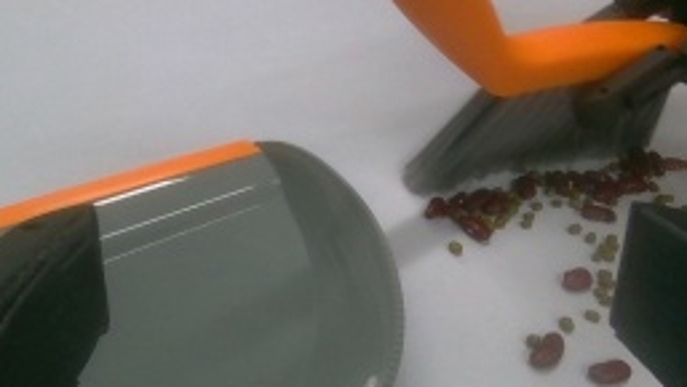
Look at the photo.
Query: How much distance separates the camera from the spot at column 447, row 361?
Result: Close to 198mm.
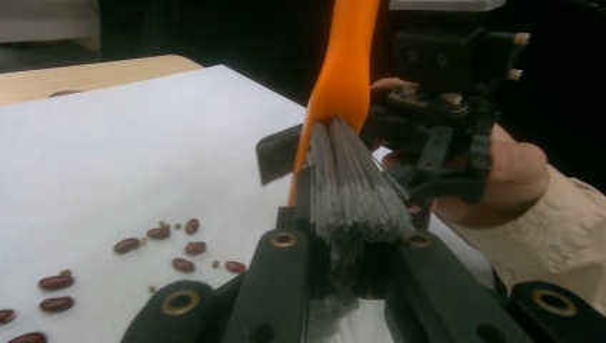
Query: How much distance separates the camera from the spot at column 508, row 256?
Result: Close to 225mm.
